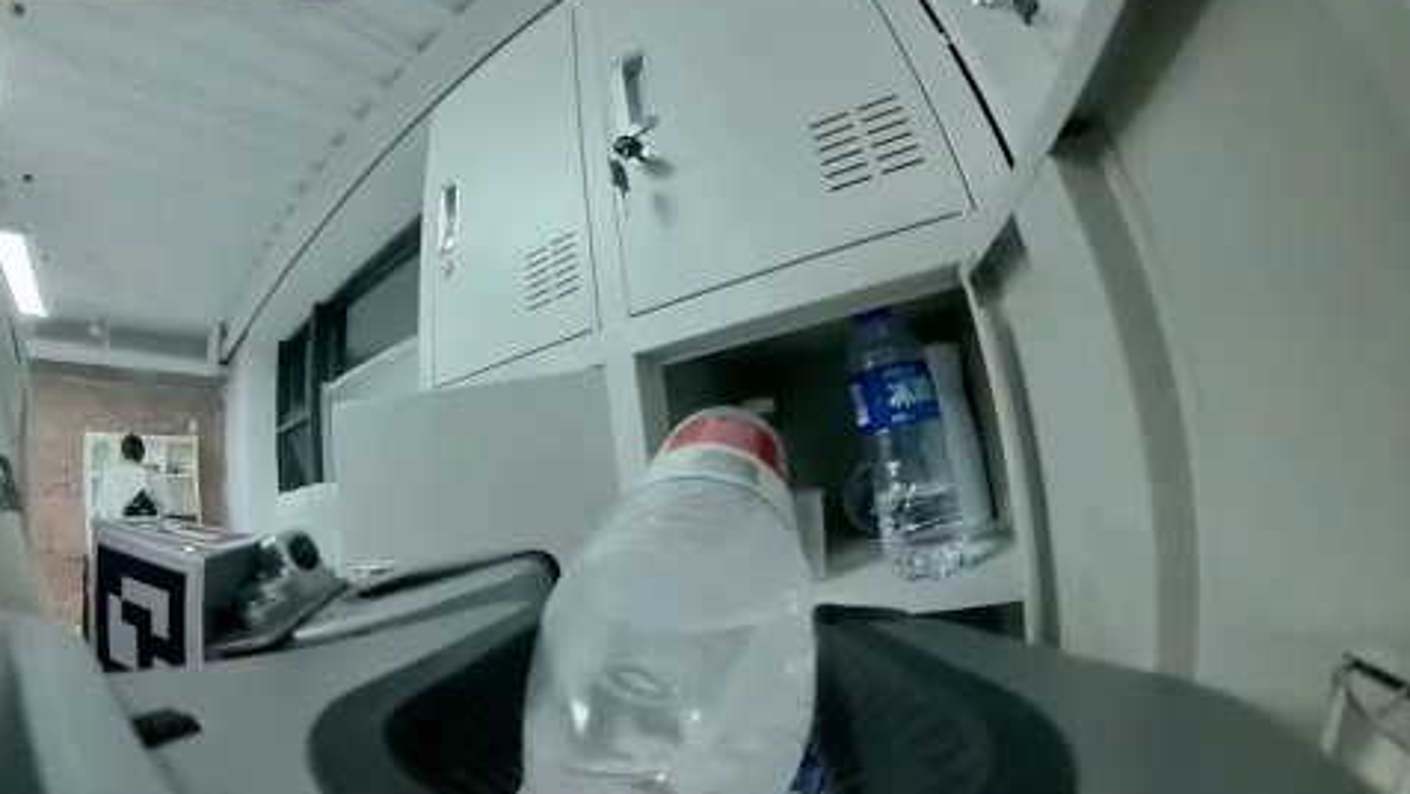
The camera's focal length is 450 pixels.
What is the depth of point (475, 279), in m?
0.472
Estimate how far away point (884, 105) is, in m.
0.271
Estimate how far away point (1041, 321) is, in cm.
17.4
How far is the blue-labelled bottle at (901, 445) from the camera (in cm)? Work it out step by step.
True size: about 6.2 cm
Endpoints: (866, 455), (944, 435)
Size in pixels = sqrt((944 - 866)^2 + (455 - 435)^2) = 81 px
Depth = focal length * true size / size in pixels = 450 * 6.2 / 81 = 34.4 cm
